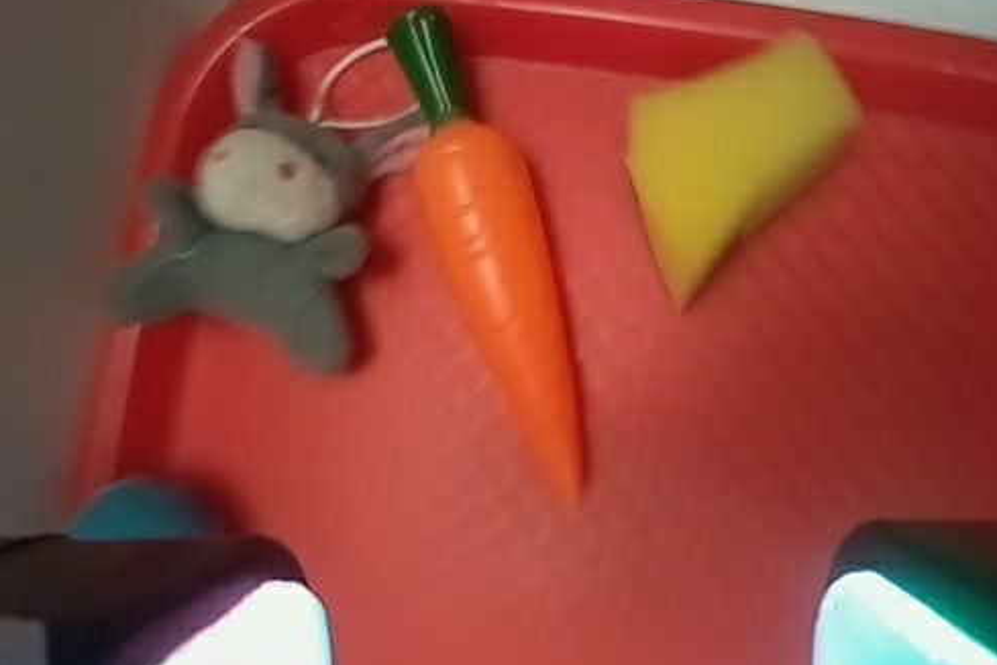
what's the real distance the yellow sponge wedge at <730, 154> to the carrot at <504, 288>
Answer in cm.
Answer:
6.1 cm
How wide do my fingers need to spread to hold the yellow sponge wedge at <730, 154>? Answer in cm.
Answer:
3.9 cm
Please tell me the depth of the grey plush bunny at <257, 231> as seen from the camera. Answer in cm.
Answer:
16.3 cm
How long does the yellow sponge wedge at <730, 154> measure from end to end? Answer in cm.
Answer:
5.7 cm
